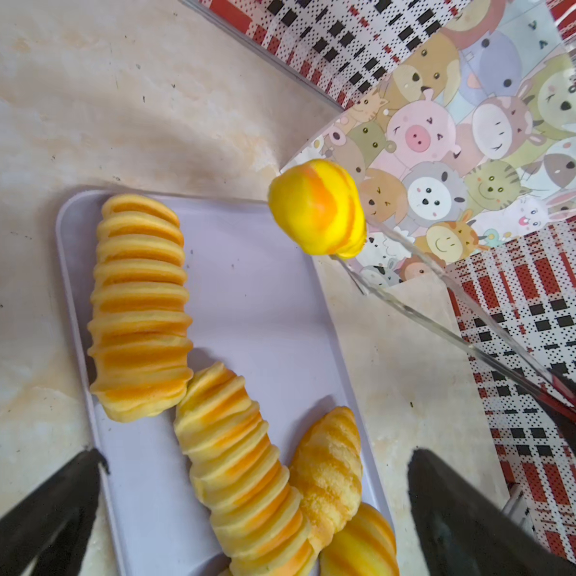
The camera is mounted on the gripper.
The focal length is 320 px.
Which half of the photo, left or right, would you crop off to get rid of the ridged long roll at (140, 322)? Left
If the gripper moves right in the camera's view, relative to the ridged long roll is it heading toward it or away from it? Away from it
